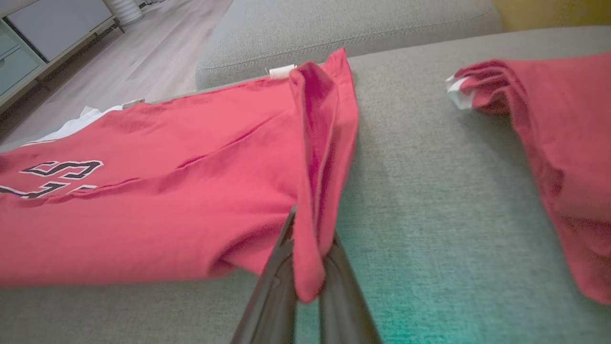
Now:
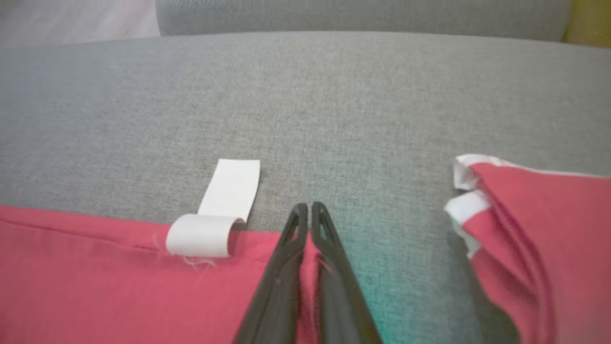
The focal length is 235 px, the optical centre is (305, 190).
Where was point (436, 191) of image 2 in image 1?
[440, 102]
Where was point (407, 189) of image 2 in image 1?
[421, 105]
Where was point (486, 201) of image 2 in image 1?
[468, 76]
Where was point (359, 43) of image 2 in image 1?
[360, 56]
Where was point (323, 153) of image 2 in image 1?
[359, 102]
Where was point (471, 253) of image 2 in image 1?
[471, 104]
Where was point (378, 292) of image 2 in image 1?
[423, 152]
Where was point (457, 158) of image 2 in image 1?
[446, 81]
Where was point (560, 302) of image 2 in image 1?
[512, 68]
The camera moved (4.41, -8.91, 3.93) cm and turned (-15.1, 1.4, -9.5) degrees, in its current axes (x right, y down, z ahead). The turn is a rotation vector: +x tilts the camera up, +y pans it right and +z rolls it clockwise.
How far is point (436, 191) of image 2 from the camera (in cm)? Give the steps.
Match in image 1: (440, 102)
Lens distortion: small
Corrected for the turn = (440, 102) rotated by (15.1, -1.4, 9.5) degrees = (469, 52)
Parallax in y = 52 − 191 = -139 px
Pixels from centre = 52 − 190 = -138 px
Depth = (focal length × move down − pixels from centre × move ahead) ÷ parallax = (235 × (-8.91) − (-138) × 3.93) ÷ (-139) = (-2093.85 − (-542.34)) ÷ (-139) = -1551.51 ÷ (-139) = 11.2 cm
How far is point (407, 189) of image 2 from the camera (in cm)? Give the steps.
Match in image 1: (421, 105)
Lens distortion: small
Corrected for the turn = (421, 105) rotated by (15.1, -1.4, 9.5) degrees = (448, 52)
Parallax in y = 52 − 189 = -137 px
Pixels from centre = 52 − 190 = -138 px
Depth = (focal length × move down − pixels from centre × move ahead) ÷ parallax = (235 × (-8.91) − (-138) × 3.93) ÷ (-137) = (-2093.85 − (-542.34)) ÷ (-137) = -1551.51 ÷ (-137) = 11.3 cm
